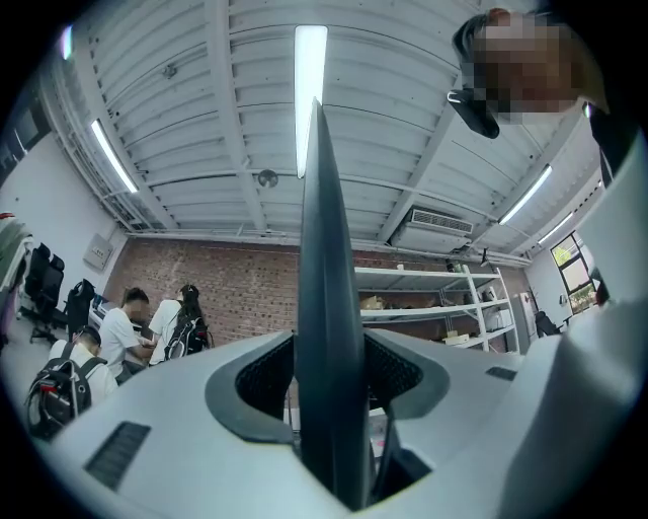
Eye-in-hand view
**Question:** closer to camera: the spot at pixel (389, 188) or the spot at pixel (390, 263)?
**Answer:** the spot at pixel (389, 188)

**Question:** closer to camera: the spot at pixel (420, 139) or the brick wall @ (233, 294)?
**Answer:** the spot at pixel (420, 139)

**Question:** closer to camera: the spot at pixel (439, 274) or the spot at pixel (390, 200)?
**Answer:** the spot at pixel (439, 274)

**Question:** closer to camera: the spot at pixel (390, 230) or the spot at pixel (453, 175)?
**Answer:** the spot at pixel (453, 175)

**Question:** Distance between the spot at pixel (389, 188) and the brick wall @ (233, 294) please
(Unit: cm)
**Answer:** 252 centimeters

